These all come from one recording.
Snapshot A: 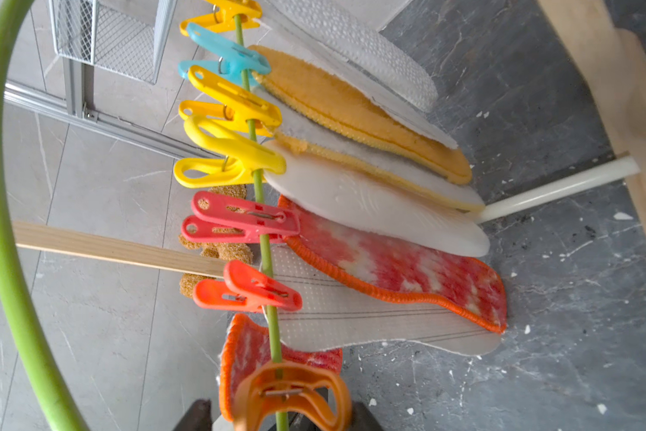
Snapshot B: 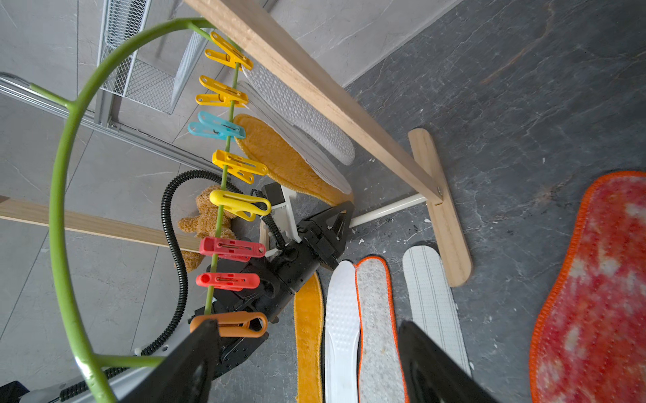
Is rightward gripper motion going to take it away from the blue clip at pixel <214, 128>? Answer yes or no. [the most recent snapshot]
Yes
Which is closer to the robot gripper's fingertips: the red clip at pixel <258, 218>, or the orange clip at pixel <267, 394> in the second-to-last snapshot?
The orange clip
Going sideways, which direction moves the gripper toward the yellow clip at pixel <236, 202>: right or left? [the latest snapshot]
Left
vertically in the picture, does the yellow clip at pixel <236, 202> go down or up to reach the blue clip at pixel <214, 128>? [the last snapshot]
Up
